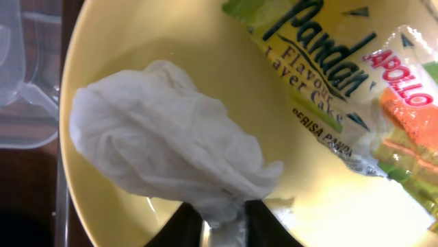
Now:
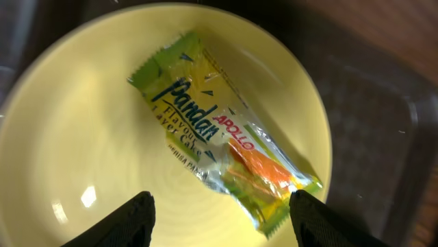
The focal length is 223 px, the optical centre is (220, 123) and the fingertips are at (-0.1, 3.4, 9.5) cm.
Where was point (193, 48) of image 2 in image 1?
out of view
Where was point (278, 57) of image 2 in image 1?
out of view
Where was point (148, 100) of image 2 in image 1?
[258, 38]
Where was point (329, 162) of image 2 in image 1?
out of view
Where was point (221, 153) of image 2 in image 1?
[372, 115]
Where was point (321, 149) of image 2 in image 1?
out of view
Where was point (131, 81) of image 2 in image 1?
[229, 8]
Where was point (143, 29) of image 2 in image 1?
out of view
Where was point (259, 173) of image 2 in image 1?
[428, 143]
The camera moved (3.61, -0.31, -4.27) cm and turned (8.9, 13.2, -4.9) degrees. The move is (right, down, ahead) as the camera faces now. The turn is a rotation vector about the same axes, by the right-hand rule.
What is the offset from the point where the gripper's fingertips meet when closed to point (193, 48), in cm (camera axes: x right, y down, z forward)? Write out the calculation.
In image 1: out of view, so can't triangulate
Depth by eye: about 11.9 cm
Right of the camera = (x - centre x) * depth / focal length = (193 - 220) * 11.9 / 223 = -1.4 cm
Down from the camera = (y - centre y) * depth / focal length = (48 - 123) * 11.9 / 223 = -4.0 cm
Offset = (right, down, depth) - fingertips = (-1.4, -4.0, 11.9) - (-0.1, 3.4, 9.5) = (-1.3, -7.4, 2.4) cm
Would closing now pinch that exact spot? no
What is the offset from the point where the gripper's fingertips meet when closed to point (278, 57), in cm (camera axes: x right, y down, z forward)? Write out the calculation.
In image 1: out of view, so can't triangulate
Depth by eye: about 12.9 cm
Right of the camera = (x - centre x) * depth / focal length = (278 - 220) * 12.9 / 223 = 3.4 cm
Down from the camera = (y - centre y) * depth / focal length = (57 - 123) * 12.9 / 223 = -3.8 cm
Offset = (right, down, depth) - fingertips = (3.4, -3.8, 12.9) - (-0.1, 3.4, 9.5) = (3.5, -7.2, 3.4) cm
Would closing now pinch that exact spot? no
